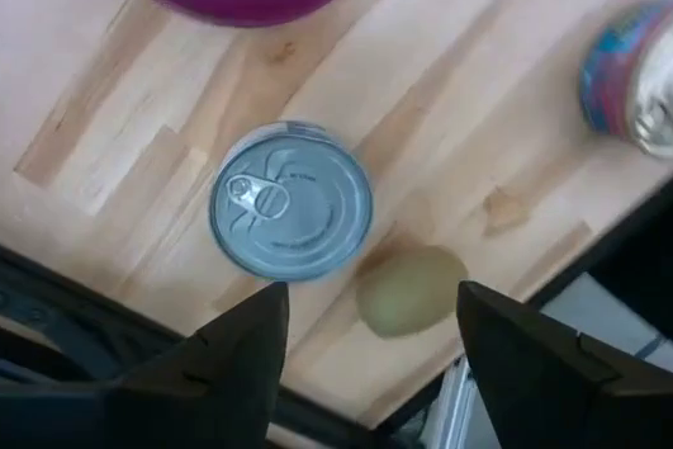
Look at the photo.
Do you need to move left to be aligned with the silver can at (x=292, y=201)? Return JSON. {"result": true}
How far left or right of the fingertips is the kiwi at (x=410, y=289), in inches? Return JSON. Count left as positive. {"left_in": -1.2}
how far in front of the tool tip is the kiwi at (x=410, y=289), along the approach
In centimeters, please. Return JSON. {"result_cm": 12.1}
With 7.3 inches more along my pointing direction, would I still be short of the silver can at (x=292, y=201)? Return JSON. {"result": false}
